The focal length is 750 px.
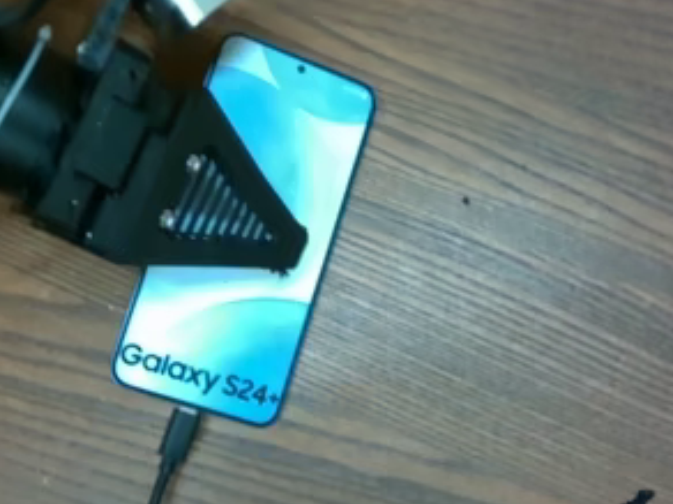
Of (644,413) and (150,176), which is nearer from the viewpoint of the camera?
(150,176)

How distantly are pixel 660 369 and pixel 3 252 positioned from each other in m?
0.294

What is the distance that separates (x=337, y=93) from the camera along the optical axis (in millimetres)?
340

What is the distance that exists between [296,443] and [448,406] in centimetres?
6.7

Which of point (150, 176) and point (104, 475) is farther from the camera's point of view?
point (104, 475)

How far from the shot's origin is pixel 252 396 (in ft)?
1.052

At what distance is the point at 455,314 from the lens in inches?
13.06

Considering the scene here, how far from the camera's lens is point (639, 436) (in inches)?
12.77

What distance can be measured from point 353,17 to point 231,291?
0.140 meters

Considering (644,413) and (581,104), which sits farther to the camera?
(581,104)

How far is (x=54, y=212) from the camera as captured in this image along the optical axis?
236 millimetres

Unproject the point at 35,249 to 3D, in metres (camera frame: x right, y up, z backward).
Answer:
(-0.141, 0.001, -0.336)

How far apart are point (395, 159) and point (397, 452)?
128mm

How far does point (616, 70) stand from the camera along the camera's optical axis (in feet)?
1.148

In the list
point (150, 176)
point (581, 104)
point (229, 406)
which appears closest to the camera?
point (150, 176)

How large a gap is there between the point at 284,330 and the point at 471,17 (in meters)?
0.166

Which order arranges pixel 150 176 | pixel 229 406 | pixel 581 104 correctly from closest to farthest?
pixel 150 176 → pixel 229 406 → pixel 581 104

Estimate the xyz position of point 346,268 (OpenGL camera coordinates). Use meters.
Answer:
(0.003, -0.007, -0.335)

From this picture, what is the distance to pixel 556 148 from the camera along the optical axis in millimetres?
344

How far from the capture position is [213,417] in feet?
1.062

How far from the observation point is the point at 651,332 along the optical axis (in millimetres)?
331

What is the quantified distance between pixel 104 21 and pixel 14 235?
0.419 feet

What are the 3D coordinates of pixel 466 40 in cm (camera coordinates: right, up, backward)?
(5.7, 9.5, -35.2)
